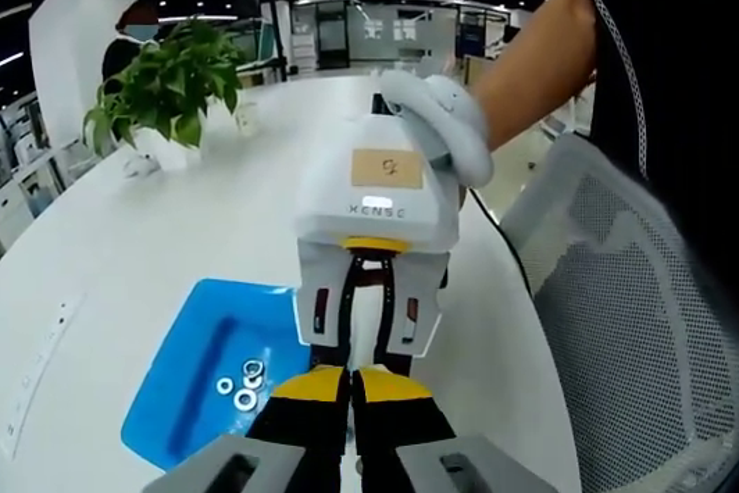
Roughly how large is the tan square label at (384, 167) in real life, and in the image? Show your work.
Real size ≈ 2.7 cm
Opposite edges: (351, 167), (422, 169)
Size in the image = sqrt((422 - 351)^2 + (169 - 167)^2) = 71 px
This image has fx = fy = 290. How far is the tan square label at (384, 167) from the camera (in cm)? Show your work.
Depth = focal length * real size / size in the image = 290 * 2.7 / 71 = 11.0 cm
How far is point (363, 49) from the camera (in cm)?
526.7
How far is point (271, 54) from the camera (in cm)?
148.2
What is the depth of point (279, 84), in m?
1.491
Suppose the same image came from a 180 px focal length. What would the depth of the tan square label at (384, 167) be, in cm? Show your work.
Depth = focal length * real size / size in the image = 180 * 2.7 / 71 = 6.8 cm
